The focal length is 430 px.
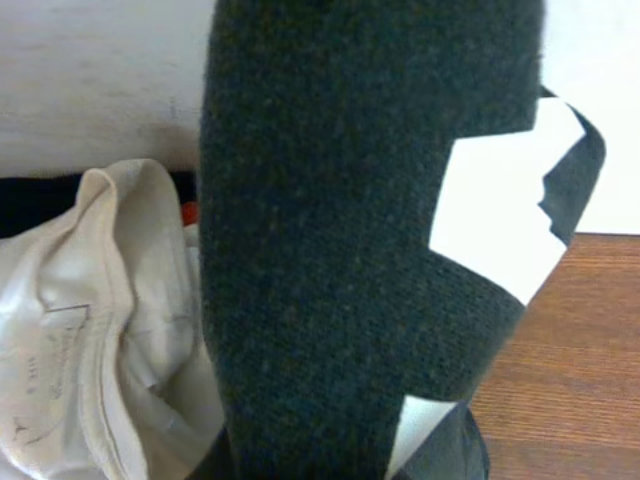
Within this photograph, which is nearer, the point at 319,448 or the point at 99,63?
the point at 319,448

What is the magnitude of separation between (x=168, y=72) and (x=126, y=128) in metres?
0.059

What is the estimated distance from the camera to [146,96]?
0.694 ft

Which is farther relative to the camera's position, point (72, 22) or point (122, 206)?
point (122, 206)

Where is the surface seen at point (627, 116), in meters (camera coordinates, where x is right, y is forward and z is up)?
(0.144, 0.208, 0.058)

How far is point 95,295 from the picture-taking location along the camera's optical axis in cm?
20.1

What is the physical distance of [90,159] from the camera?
0.271 metres

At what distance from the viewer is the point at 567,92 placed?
0.637ft

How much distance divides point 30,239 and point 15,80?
80 millimetres

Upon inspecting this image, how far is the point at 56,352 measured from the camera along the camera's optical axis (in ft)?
0.643

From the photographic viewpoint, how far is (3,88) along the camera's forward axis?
0.689ft

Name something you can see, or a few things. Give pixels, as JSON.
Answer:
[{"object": "dark garment", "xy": [342, 240]}]

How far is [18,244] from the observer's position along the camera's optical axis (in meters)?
0.222

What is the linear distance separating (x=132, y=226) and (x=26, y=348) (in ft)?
0.255

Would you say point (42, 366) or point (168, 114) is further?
point (168, 114)

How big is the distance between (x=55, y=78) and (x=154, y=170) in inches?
2.42

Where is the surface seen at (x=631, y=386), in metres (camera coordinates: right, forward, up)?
(0.210, 0.298, -0.099)

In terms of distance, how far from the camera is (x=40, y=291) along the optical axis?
212mm
